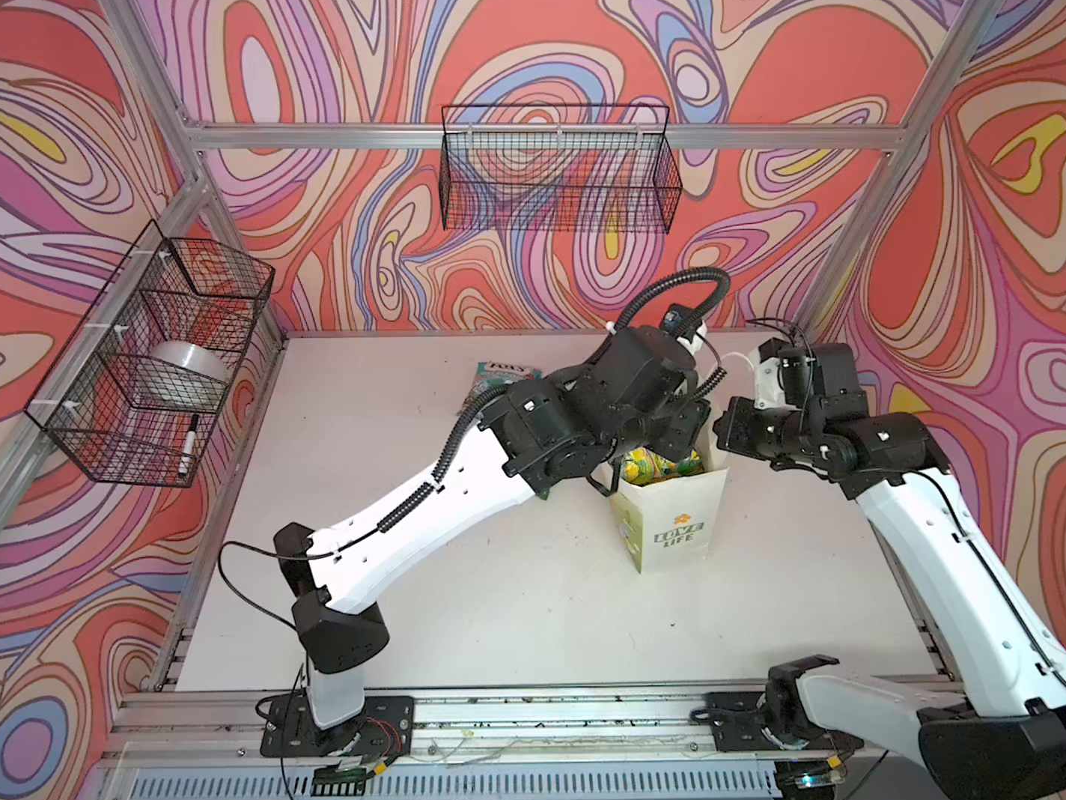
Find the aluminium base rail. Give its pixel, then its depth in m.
(475, 749), 0.737 m
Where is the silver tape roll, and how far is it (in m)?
(192, 359), 0.748 m
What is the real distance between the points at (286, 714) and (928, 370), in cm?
110.3
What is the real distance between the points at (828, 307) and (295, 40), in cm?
113.4
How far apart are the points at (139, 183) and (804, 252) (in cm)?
120.5
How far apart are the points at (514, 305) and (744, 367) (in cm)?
63.2
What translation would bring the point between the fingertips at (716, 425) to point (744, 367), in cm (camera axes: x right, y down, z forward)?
1.2, -7.8, -6.3
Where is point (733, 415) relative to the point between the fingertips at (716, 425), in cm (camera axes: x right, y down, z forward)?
-2.0, -1.9, -10.8
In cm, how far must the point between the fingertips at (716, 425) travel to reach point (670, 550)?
20.7
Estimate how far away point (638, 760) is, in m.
0.73
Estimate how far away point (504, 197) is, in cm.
104.6
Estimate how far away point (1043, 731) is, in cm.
36.7
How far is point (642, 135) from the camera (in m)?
0.91
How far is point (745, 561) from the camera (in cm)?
91.1
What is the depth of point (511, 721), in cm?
76.1
